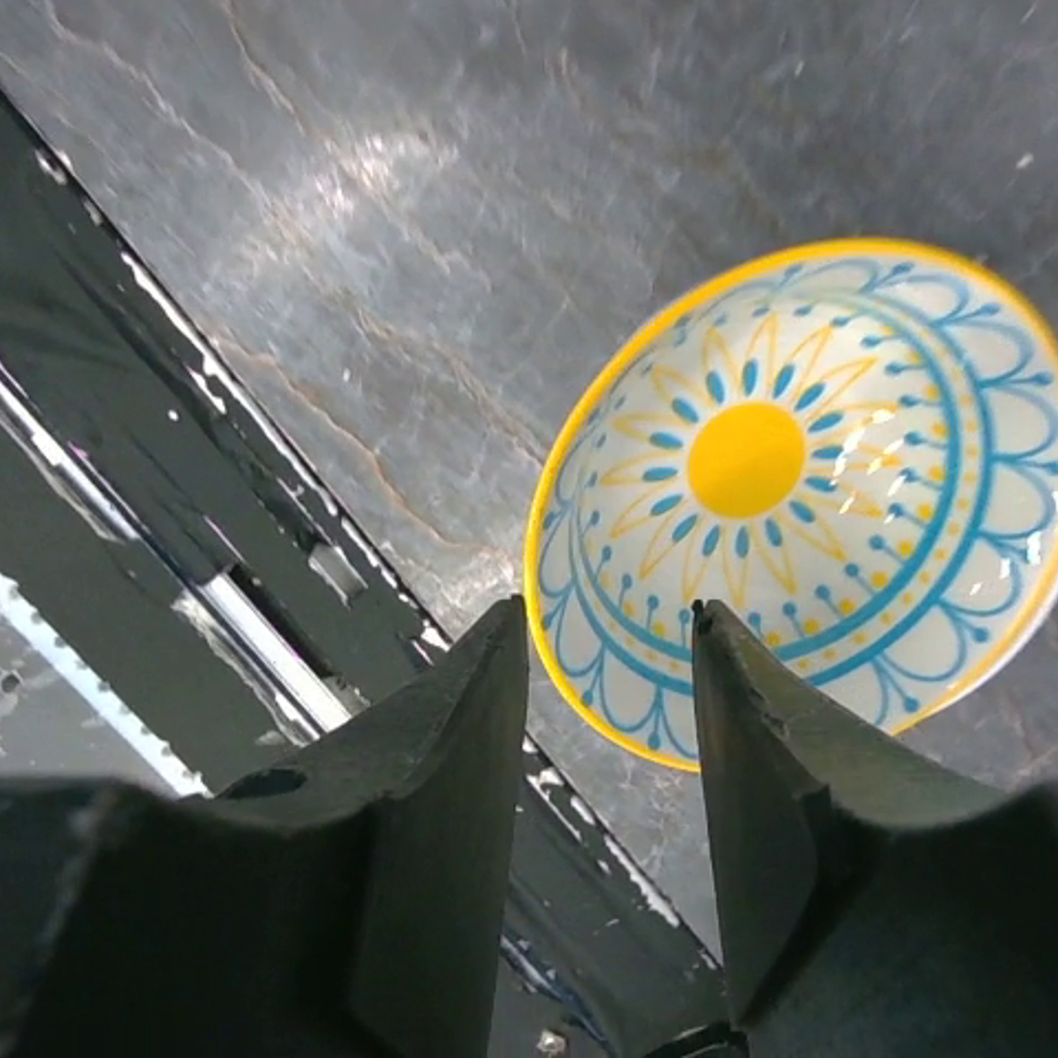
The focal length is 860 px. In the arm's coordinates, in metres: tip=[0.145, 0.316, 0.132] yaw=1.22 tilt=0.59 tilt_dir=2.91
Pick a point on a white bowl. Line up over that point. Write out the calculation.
White bowl: pixel (832, 446)
Where the gripper would land: (630, 525)
Gap right in the image ≈ 0.048 m
Gap up in the image ≈ 0.017 m
Image right, in the arm's axes = (cos(yaw), sin(yaw)) = (cos(1.22), sin(1.22)) = (0.344, 0.939)
Image up, in the arm's axes = (-sin(yaw), cos(yaw)) = (-0.939, 0.344)
Move = gap right * image right + gap up * image up = 0.048 * (0.344, 0.939) + 0.017 * (-0.939, 0.344) = (0.001, 0.051) m
New position = tip + move = (0.145, 0.316) + (0.001, 0.051) = (0.146, 0.367) m
Distance to move = sqrt(0.001^2 + 0.051^2) = 0.051 m
Lined up before moving (within 0.02 m)? 0.051 >= 0.02, so no
